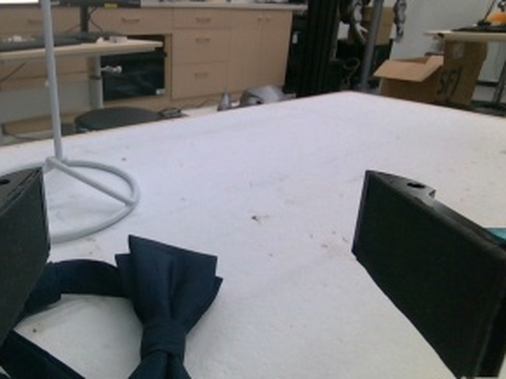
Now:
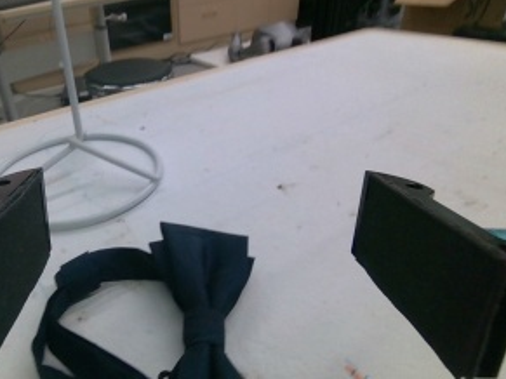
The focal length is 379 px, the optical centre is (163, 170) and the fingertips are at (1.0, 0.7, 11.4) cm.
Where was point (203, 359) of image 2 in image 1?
[159, 369]
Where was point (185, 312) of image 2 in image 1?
[145, 323]
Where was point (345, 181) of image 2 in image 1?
[318, 216]
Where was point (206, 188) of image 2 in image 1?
[180, 215]
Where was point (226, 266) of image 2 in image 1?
[193, 282]
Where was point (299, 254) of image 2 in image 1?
[270, 280]
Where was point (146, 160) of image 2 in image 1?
[124, 186]
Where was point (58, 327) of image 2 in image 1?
[9, 333]
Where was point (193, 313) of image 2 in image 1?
[153, 323]
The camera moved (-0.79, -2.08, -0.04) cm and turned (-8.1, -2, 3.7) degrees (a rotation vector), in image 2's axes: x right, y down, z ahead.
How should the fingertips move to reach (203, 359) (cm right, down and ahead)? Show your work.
Match in image 1: (159, 369)
Lens distortion: small
Without the rotation = (159, 369) rotated by (8.1, 2, -3.7) degrees = (183, 305)
Parallax in y = 305 − 359 = -54 px
Pixels from centre = 305 − 170 = 135 px
Depth = (focal length × move down − pixels from centre × move ahead) / parallax = (379 × (-2.08) − 135 × (-0.04)) / (-54) = (-788.32 − (-5.4)) / (-54) = -782.92 / (-54) = 14.5 cm
Right of the camera = (x − centre x) × depth / focal length = (203 − 163) × 14.5 / 379 = 1.5 cm
Down from the camera = (y − centre y) × depth / focal length = (359 − 170) × 14.5 / 379 = 7.2 cm
From the fingertips = (right, down, depth) − fingertips = (1.5, 7.2, 14.5) − (1.0, 0.7, 11.4) = (0.5, 6.5, 3.1) cm
Between the fingers? no
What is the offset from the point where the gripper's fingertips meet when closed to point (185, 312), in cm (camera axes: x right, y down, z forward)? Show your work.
Match in image 1: (145, 323)
Lens distortion: small
Without the rotation = (145, 323) rotated by (8.1, 2, -3.7) degrees = (167, 264)
Parallax in y = 264 − 312 = -48 px
Pixels from centre = 264 − 170 = 94 px
Depth = (focal length × move down − pixels from centre × move ahead) / parallax = (379 × (-2.08) − 94 × (-0.04)) / (-48) = (-788.32 − (-3.76)) / (-48) = -784.56 / (-48) = 16.3 cm
Right of the camera = (x − centre x) × depth / focal length = (185 − 163) × 16.3 / 379 = 0.9 cm
Down from the camera = (y − centre y) × depth / focal length = (312 − 170) × 16.3 / 379 = 6.1 cm
From the fingertips = (right, down, depth) − fingertips = (0.9, 6.1, 16.3) − (1.0, 0.7, 11.4) = (-0.1, 5.4, 4.9) cm
Between the fingers? no
